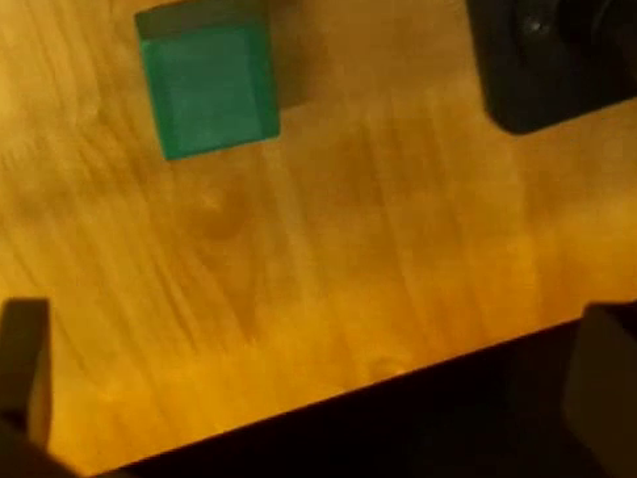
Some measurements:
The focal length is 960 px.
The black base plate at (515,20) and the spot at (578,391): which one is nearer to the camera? the spot at (578,391)
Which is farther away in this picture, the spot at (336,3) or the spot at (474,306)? the spot at (474,306)
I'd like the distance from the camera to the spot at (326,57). about 344 mm
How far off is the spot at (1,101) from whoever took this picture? about 326 mm
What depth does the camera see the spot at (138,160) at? about 345 mm
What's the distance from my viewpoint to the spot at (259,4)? about 305 mm
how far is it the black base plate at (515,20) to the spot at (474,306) about 120 mm
